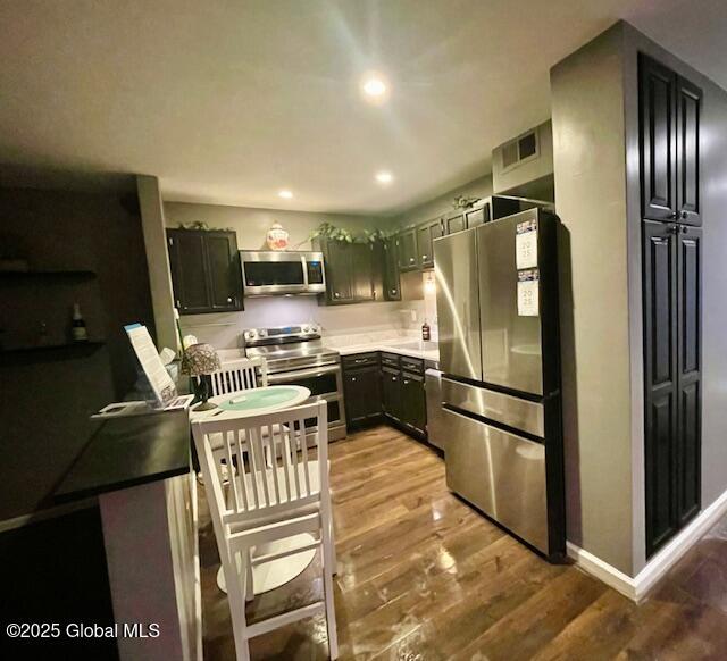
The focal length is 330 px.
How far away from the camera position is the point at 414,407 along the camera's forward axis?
3262 mm

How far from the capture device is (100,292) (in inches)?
117

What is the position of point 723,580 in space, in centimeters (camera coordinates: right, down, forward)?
(172, 120, 156)

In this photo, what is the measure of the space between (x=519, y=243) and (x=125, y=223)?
3505 millimetres

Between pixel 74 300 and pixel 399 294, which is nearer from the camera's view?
pixel 74 300

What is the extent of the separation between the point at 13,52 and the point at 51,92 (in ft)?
0.92

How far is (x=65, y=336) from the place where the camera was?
2678 mm

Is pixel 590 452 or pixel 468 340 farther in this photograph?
pixel 468 340

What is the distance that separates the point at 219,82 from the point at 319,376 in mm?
2523

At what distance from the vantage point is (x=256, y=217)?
3.68 m

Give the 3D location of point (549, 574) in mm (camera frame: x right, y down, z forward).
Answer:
(954, 1252, 1672)

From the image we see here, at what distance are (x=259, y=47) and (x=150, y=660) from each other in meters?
2.16

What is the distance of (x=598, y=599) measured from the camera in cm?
152

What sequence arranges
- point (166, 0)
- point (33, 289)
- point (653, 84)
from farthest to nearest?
point (33, 289) → point (653, 84) → point (166, 0)

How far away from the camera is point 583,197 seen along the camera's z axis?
153 cm

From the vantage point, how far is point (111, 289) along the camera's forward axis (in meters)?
3.13

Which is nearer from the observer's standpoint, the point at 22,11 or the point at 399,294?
the point at 22,11

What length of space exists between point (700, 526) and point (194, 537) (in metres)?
2.87

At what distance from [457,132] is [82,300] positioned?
3.24 meters

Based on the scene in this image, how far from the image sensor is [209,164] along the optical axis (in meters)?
2.50

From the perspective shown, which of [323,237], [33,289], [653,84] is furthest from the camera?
[323,237]

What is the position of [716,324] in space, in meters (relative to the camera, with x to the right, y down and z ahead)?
(2.08, -0.04, 1.92)

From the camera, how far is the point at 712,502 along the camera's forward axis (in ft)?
6.54
